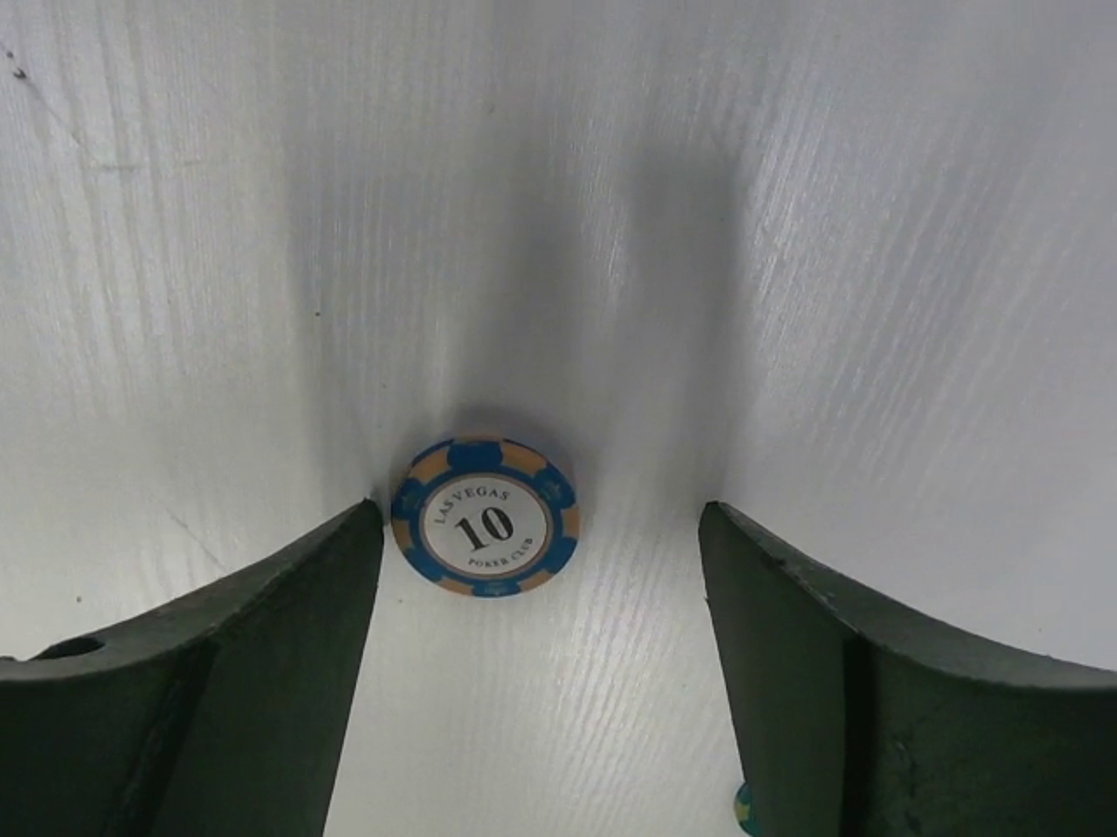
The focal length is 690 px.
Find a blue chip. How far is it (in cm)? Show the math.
Pixel: (486, 522)
Edge pixels: (391, 517), (578, 517)
Apparent size = 578 - 391 = 187 px
True size ≈ 3.9 cm
Depth = focal length * true size / apparent size = 690 * 3.9 / 187 = 14.4 cm
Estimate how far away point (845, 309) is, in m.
0.13
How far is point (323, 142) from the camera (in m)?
0.11
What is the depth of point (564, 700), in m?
0.18
